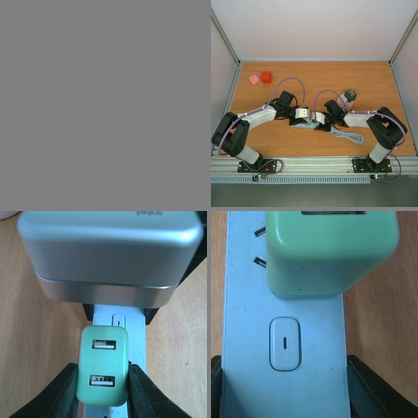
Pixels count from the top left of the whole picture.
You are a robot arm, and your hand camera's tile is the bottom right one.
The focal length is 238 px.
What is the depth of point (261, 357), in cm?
8.1
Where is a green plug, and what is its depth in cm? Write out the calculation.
Pixel: (329, 232)
Opposite edges: (266, 220), (397, 220)
Apparent span = 397 - 266 = 131 px
True span ~ 2.5 cm
Distance = focal length * true span / apparent span = 238 * 2.5 / 131 = 4.5 cm
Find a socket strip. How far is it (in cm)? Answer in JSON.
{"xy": [249, 322], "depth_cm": 8.4}
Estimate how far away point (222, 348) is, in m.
0.082
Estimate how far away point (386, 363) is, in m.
0.109
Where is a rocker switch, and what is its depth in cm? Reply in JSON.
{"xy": [285, 344], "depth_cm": 8.2}
